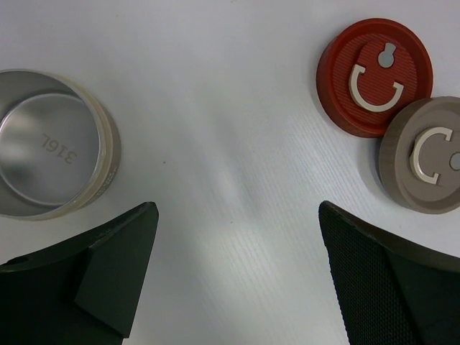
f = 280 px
Which side of the image, right or left, is farther from the taupe lid at pixel [419, 158]?
Left.

Say the taupe lid at pixel [419, 158] is blown rightward. Does it drift toward the edge or the middle of the image?
The edge.

Rotate the picture 90 degrees clockwise: which edge, top or bottom, is the red lid at pixel [374, 70] now closer to?
Bottom.

